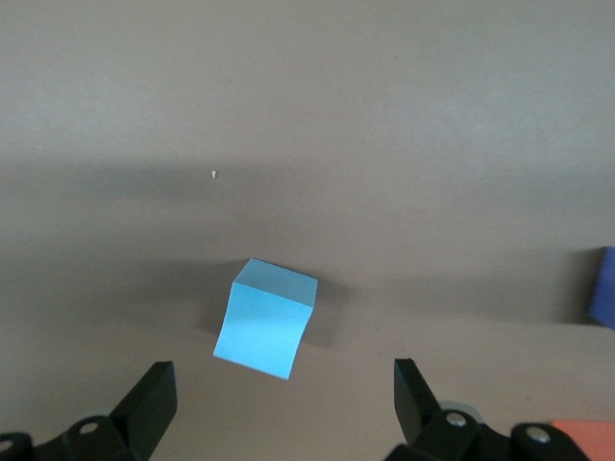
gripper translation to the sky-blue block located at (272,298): 1.4 cm left; 0.4 cm up; 9.1 cm forward.
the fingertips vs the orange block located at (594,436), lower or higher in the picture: Higher.
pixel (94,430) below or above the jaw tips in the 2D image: Below.
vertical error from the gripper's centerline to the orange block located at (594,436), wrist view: 13.8 cm down.
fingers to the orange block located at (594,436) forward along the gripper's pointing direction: 14.4 cm.
